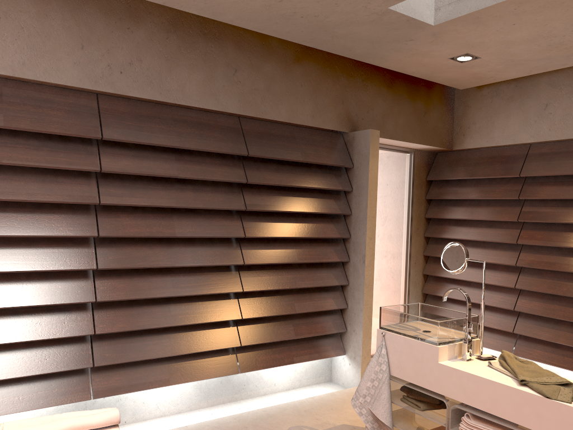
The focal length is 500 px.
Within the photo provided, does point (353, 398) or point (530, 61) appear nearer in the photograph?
point (353, 398)

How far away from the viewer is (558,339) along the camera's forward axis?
3905 mm

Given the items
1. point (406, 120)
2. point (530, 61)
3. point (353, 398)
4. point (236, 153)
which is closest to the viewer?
point (353, 398)

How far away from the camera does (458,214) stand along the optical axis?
185 inches

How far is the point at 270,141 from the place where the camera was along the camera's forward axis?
3.62 meters

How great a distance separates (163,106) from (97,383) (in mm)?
1756

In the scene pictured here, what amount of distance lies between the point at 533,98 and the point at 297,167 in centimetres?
214

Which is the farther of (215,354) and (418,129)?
(418,129)

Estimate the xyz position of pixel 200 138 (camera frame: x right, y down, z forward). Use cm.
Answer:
(-57, -50, 327)

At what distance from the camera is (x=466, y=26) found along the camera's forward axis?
3.02 meters

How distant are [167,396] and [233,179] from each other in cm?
152

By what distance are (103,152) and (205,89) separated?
2.66 feet

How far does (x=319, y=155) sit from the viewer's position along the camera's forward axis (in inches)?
151

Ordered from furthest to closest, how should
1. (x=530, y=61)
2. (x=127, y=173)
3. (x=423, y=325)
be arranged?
(x=530, y=61) > (x=127, y=173) > (x=423, y=325)

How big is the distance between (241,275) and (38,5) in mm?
2043

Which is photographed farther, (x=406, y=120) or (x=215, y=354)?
(x=406, y=120)

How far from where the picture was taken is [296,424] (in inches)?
122

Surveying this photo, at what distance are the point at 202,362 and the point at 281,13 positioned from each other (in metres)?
2.28

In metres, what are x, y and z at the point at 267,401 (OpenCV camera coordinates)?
(-0.14, 1.37, 3.66)

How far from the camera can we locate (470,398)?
7.59ft

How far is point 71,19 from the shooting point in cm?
283

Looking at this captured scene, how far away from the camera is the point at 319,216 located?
393 centimetres

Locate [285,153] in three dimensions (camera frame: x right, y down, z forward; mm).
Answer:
(-10, -449, 3636)
